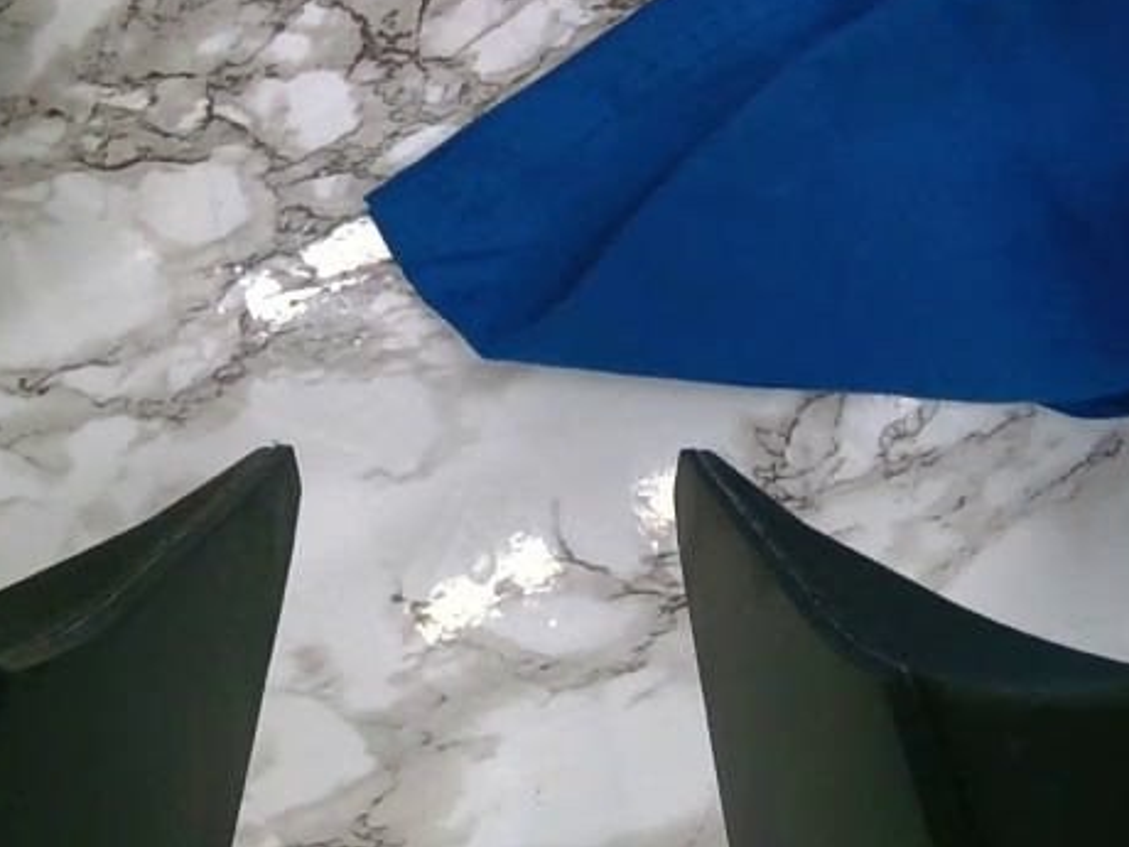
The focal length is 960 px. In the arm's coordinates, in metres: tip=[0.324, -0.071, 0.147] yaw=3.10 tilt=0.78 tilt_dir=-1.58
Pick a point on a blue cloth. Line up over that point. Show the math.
Blue cloth: pixel (899, 153)
Spot straight below the gripper: (521, 373)
Gap right in the picture: about 0.100 m
Gap up in the picture: about 0.060 m
Picture right, in the arm's axes = (cos(yaw), sin(yaw)) = (cos(3.10), sin(3.10)) = (-0.999, 0.042)
Picture up, in the arm's axes = (-sin(yaw), cos(yaw)) = (-0.042, -0.999)
Move = gap right * picture right + gap up * picture up = 0.100 * (-0.999, 0.042) + 0.060 * (-0.042, -0.999) = (-0.102, -0.056) m
Target = tip + move = (0.324, -0.071) + (-0.102, -0.056) = (0.222, -0.127) m
Distance to move = sqrt((-0.102)^2 + (-0.056)^2) = 0.116 m
Already lined up (within 0.02 m)? 0.116 >= 0.02, so no
